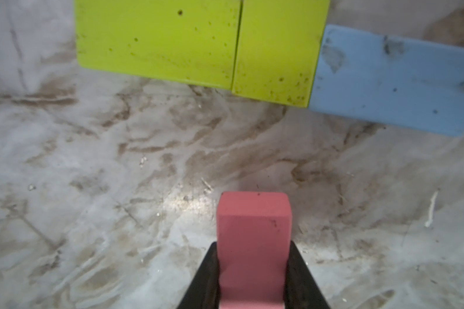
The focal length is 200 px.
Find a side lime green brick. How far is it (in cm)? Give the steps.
Location: (150, 30)
Edge pixels: (75, 20), (236, 43)
Apparent size = √((236 - 75)² + (43 - 20)²) = 163 px
True size ≈ 5.9 cm
Depth = focal length × true size / apparent size = 200 × 5.9 / 163 = 7.2 cm
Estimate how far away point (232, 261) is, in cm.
7.7
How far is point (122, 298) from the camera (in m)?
0.118
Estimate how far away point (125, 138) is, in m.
0.096
